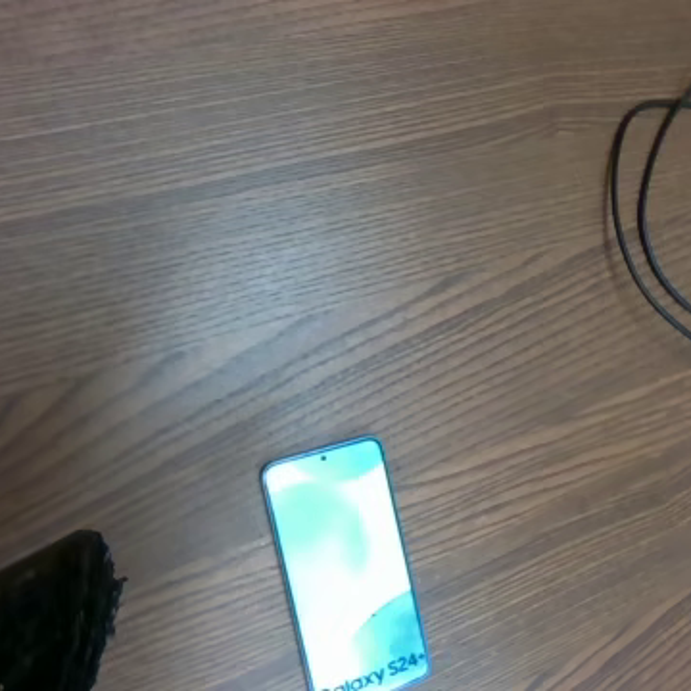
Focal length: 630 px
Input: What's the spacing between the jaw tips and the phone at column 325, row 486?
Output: 292 millimeters
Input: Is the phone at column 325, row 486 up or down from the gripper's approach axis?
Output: down
